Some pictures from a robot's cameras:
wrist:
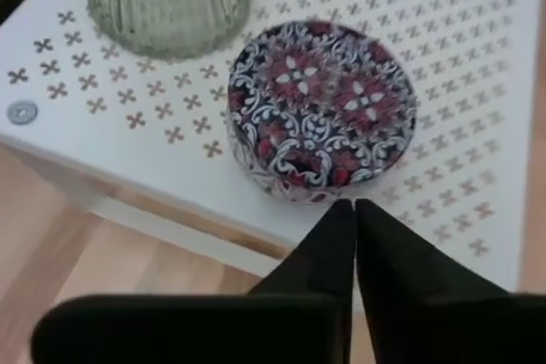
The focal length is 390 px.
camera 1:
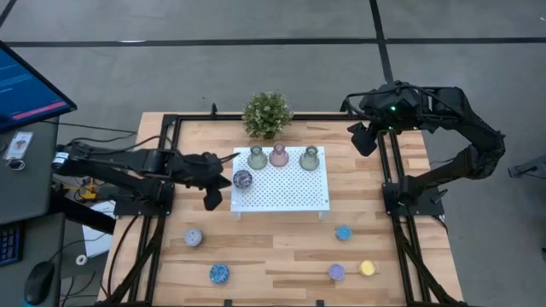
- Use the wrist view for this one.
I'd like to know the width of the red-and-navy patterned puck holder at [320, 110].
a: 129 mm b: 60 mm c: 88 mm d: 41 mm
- b
